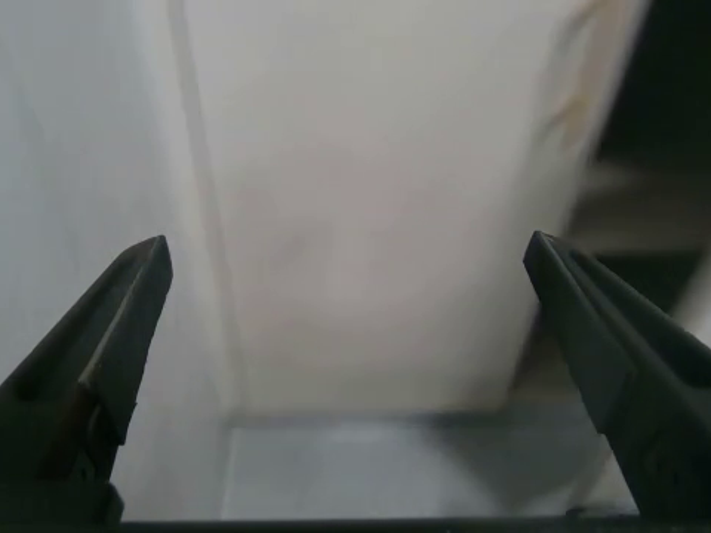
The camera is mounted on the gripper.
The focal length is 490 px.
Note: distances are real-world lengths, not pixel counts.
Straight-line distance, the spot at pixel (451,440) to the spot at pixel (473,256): 39.7 cm.
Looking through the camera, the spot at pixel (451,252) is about 56.9 cm away.
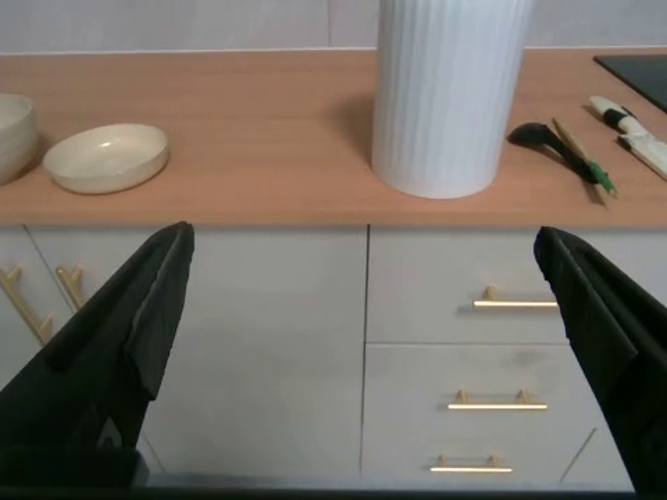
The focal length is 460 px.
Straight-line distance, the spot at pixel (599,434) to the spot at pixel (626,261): 41.0 cm.
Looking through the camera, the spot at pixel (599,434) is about 75.9 cm away.
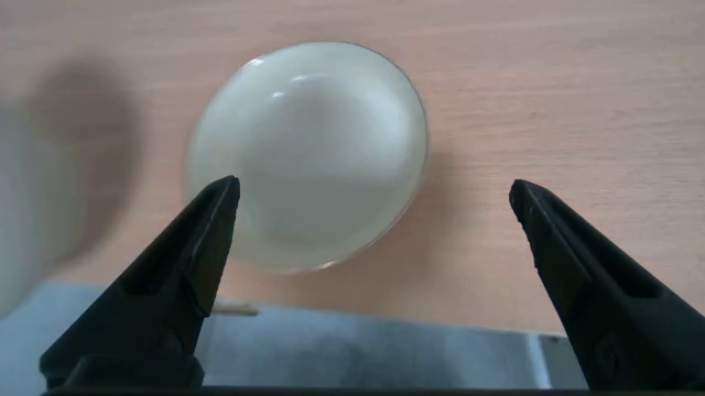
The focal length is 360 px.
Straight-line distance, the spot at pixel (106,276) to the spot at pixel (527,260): 26.0 cm.
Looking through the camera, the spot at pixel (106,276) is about 23.6 cm away.
